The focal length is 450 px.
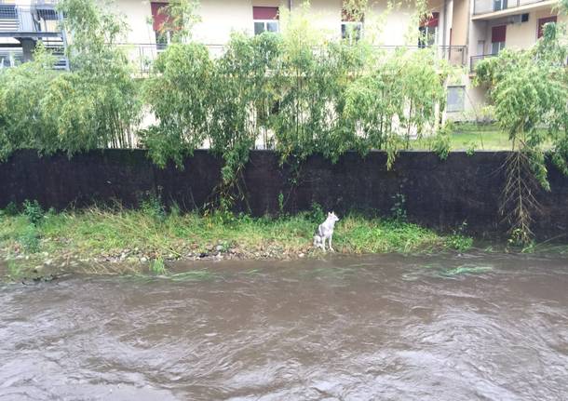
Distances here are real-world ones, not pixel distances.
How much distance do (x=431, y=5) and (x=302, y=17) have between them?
34.8ft

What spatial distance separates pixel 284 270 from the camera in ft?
22.7

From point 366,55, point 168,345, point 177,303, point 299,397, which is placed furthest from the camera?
point 366,55

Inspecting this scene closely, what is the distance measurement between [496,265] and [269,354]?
161 inches

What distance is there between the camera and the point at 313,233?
7773mm

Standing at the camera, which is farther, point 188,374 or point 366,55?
point 366,55

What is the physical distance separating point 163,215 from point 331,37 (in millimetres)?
4351

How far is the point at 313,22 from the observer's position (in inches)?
307

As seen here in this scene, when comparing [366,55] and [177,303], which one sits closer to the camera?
[177,303]

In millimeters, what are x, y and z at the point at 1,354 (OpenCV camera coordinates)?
(-3069, 1679, 4848)

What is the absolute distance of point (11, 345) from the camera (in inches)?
198

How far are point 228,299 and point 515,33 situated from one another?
18166mm

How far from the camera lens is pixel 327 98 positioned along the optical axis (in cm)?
763

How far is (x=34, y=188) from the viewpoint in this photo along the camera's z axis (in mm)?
8875

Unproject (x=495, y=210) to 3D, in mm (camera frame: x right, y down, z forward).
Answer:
(3602, 174, 7590)

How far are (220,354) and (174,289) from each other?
1.82 metres

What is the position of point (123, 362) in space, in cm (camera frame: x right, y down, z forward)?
(-168, 170, 468)

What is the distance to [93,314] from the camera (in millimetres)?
5680

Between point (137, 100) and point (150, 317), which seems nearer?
point (150, 317)

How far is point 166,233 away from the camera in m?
7.89

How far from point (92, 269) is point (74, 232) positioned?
1.34 meters

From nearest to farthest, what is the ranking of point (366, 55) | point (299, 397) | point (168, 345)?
point (299, 397)
point (168, 345)
point (366, 55)

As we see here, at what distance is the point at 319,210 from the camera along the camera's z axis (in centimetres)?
809
